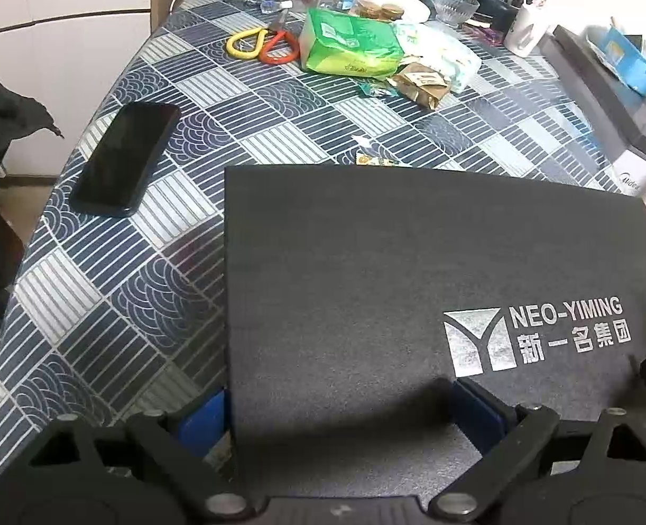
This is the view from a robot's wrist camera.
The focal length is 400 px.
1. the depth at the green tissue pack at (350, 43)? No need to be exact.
0.48 meters
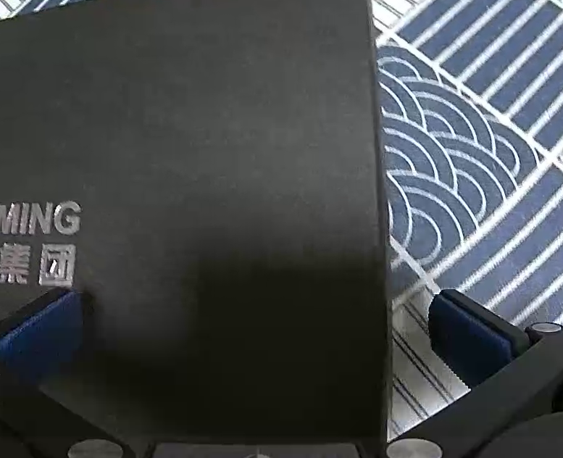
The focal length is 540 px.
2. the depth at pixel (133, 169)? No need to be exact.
0.15 meters
